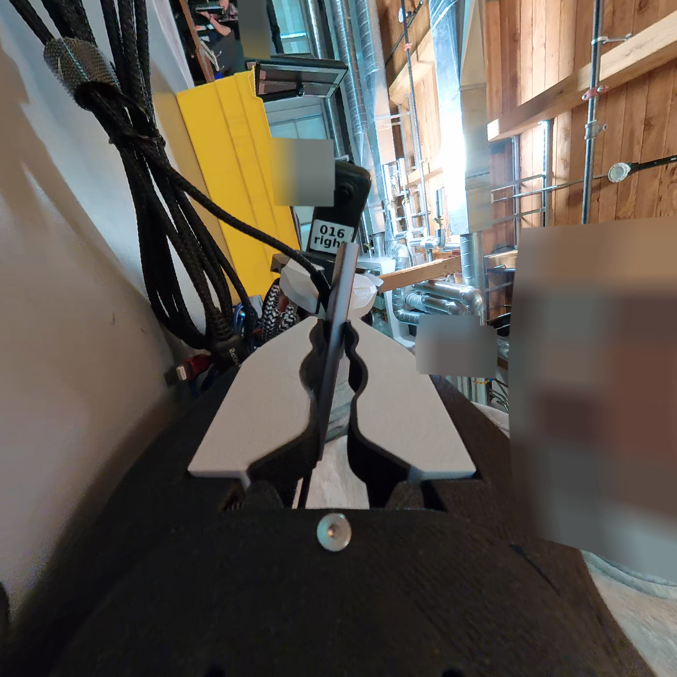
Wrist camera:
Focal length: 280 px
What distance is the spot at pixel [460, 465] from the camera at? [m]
0.065
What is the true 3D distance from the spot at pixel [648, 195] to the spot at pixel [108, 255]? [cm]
314.2
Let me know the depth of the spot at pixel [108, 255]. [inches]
4.3
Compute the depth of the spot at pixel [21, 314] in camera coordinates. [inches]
2.6
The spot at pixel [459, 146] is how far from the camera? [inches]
97.1
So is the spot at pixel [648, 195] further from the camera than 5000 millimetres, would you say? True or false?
False.
